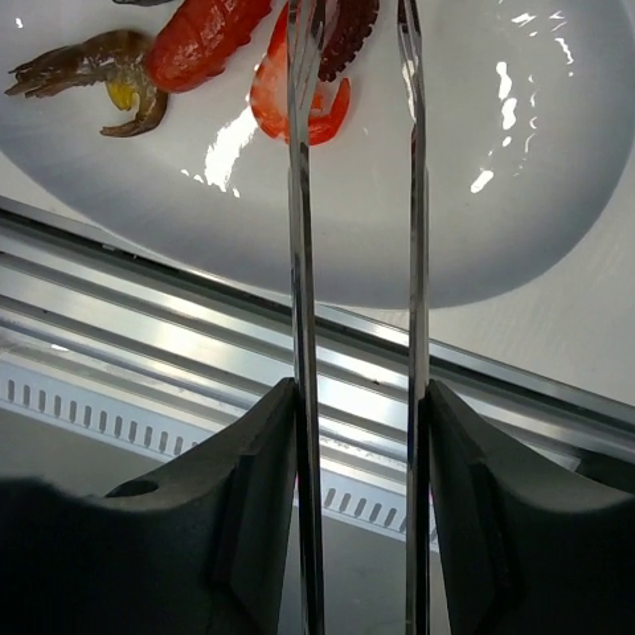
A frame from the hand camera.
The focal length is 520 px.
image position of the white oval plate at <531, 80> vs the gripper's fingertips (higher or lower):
higher
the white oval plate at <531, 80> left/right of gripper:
right
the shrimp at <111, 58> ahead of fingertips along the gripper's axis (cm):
16.9
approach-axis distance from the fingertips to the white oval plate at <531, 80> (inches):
6.0
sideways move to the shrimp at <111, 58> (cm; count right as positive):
-11.8
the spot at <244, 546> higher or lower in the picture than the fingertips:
lower
